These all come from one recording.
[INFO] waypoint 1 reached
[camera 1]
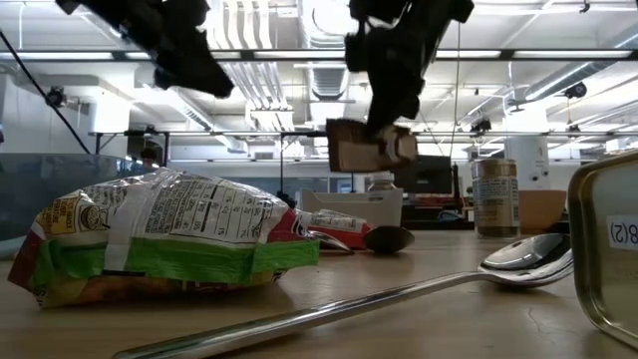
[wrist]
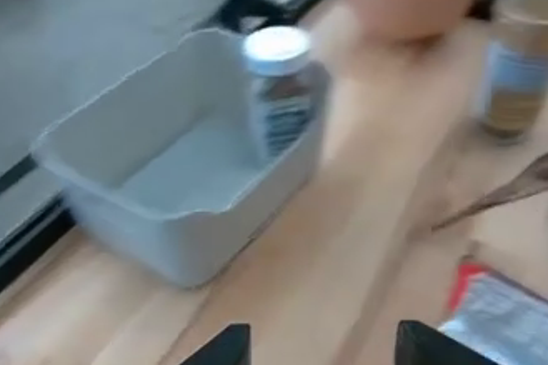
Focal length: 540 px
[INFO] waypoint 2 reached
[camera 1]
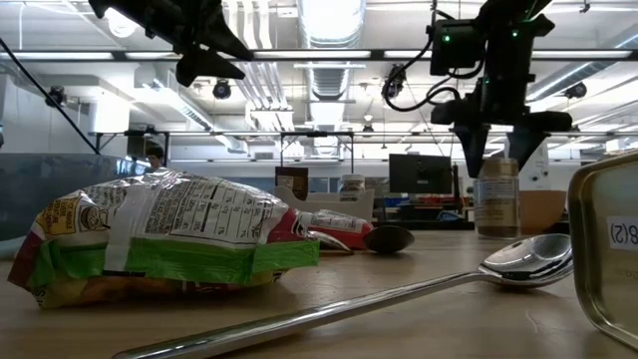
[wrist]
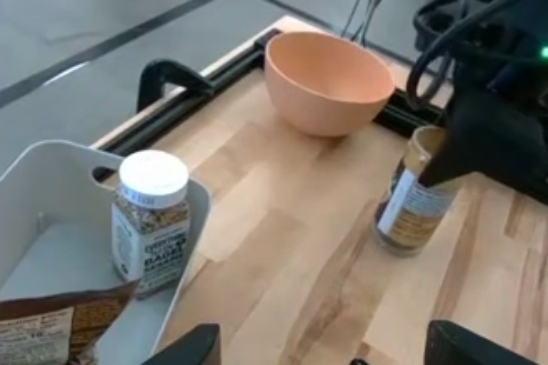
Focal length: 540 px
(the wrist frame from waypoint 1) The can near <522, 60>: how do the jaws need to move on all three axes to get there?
0.175 metres right, 0.052 metres up and 0.336 metres forward, gripper frame.
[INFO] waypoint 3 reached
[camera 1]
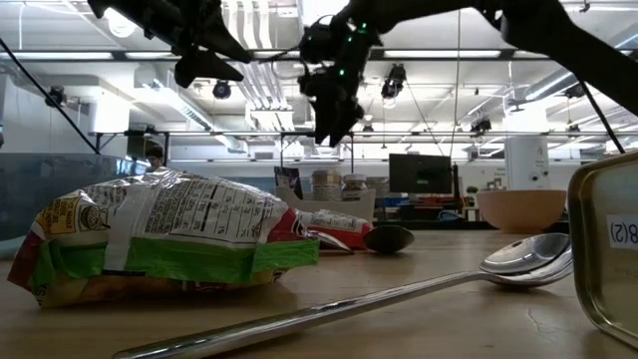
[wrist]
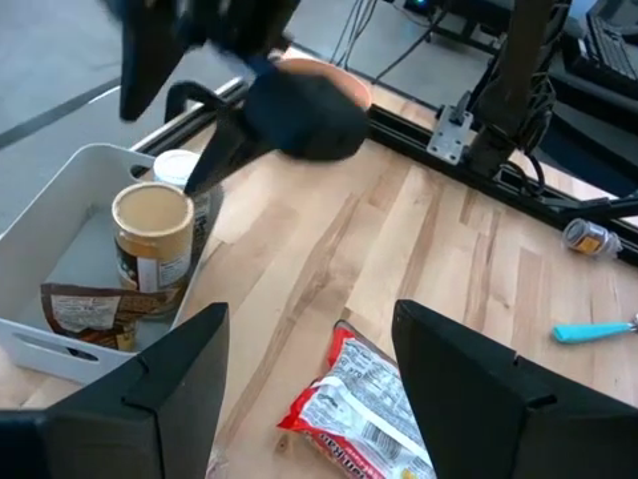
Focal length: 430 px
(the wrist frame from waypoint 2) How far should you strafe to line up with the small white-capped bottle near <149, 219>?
0.095 metres left, roughly.
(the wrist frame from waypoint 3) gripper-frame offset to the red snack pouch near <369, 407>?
Shift 0.064 metres right, 0.180 metres down and 0.176 metres forward.
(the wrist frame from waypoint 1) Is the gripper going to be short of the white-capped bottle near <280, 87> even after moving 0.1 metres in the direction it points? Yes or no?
Yes.
